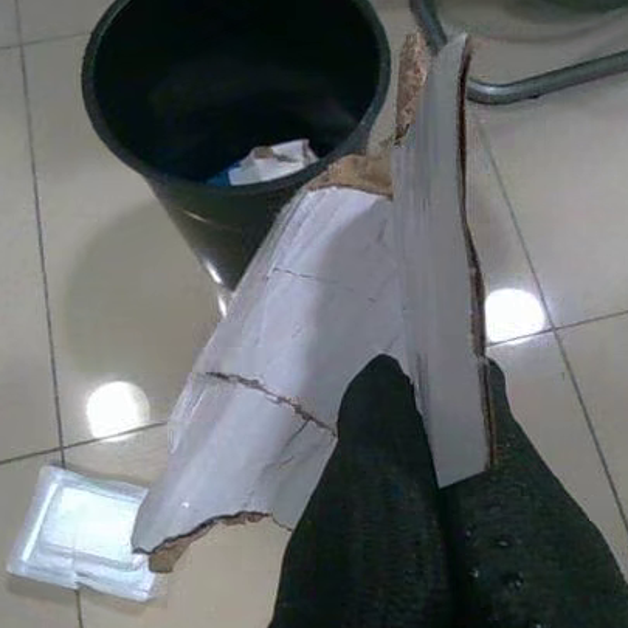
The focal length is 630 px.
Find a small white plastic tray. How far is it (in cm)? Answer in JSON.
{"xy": [78, 526], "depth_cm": 62.4}
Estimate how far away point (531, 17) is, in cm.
87.4
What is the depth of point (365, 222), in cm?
17.4
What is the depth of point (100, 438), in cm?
65.9
